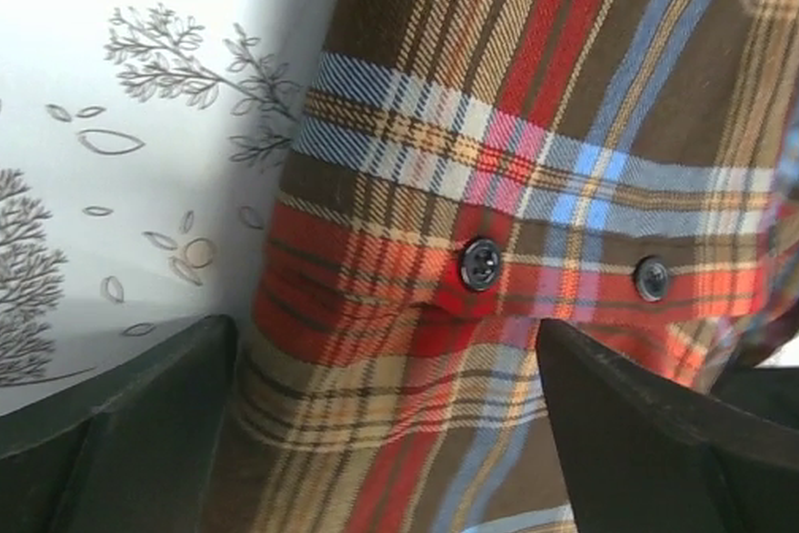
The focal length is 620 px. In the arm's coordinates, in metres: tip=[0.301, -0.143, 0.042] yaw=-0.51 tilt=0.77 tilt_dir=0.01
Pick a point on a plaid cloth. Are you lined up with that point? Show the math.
Plaid cloth: pixel (600, 72)
Spot straight below the gripper: (382, 331)
Offset right in the image ≈ 0.052 m
Offset up in the image ≈ 0.057 m
Image right, in the arm's axes = (cos(yaw), sin(yaw)) = (cos(-0.51), sin(-0.51)) = (0.873, -0.488)
Image up, in the arm's axes = (-sin(yaw), cos(yaw)) = (0.488, 0.873)
Move = offset right * image right + offset up * image up = 0.052 * (0.873, -0.488) + 0.057 * (0.488, 0.873) = (0.073, 0.024) m
Target = tip + move = (0.301, -0.143) + (0.073, 0.024) = (0.374, -0.119) m
Distance to move = sqrt(0.073^2 + 0.024^2) = 0.077 m
Lined up (within 0.02 m)? 0.077 >= 0.02, so no
